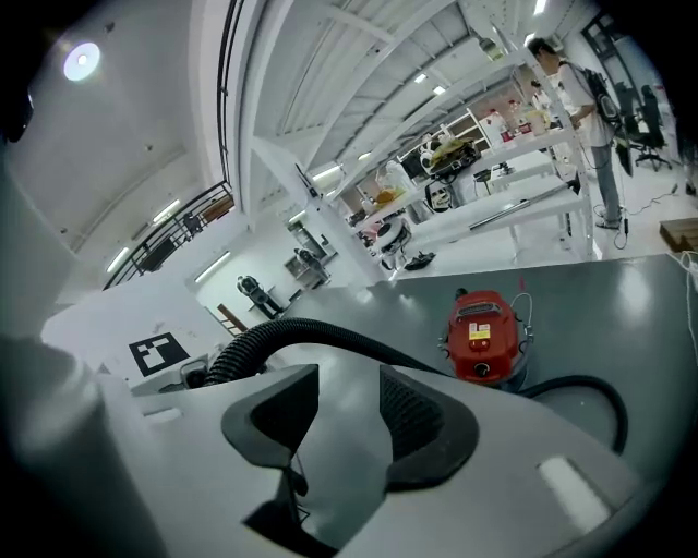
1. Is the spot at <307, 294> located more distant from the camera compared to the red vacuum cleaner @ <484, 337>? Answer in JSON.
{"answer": true}
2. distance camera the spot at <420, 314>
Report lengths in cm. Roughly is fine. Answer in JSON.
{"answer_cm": 120}
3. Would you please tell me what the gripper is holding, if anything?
The gripper isn't holding anything; its jaws are open and empty.
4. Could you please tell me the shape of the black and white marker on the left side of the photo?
Square or nearly square
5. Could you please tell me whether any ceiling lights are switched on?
Yes, several ceiling lights are on.
